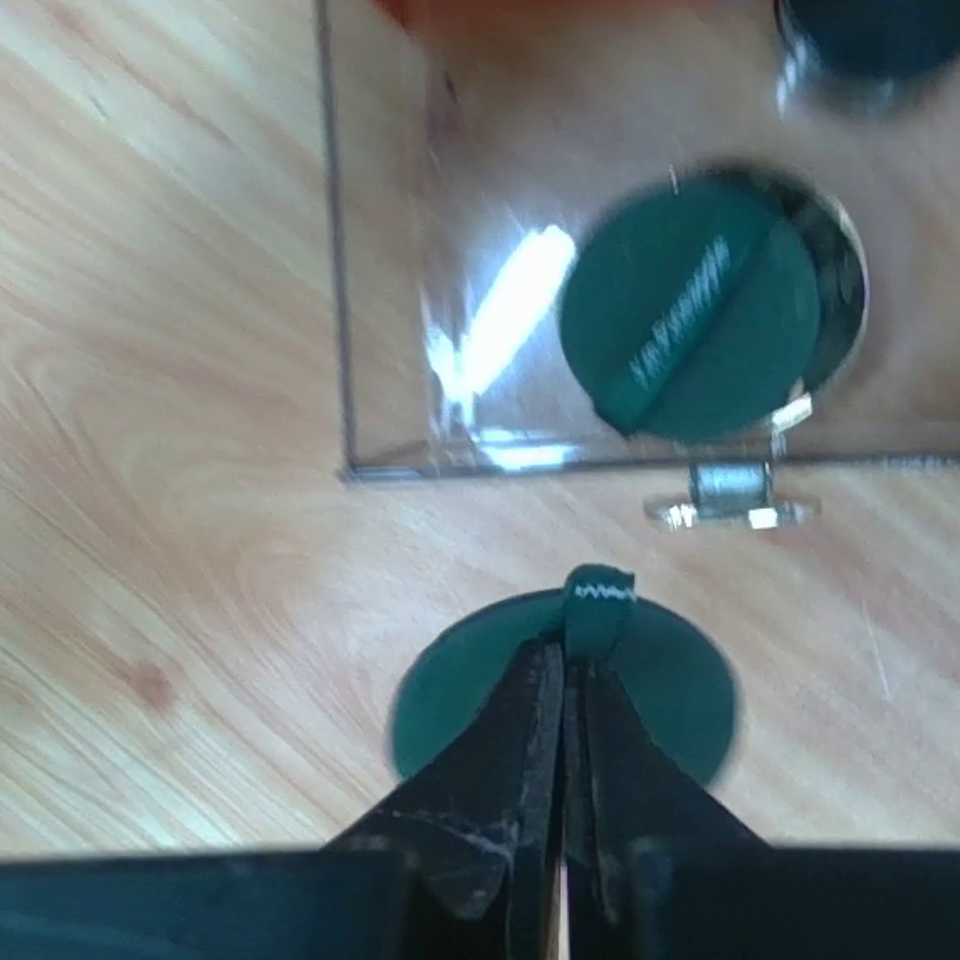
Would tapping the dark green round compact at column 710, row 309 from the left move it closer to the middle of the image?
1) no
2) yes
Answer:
1)
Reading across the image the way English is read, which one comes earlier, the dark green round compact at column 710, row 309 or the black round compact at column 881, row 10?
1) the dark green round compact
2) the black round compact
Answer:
1)
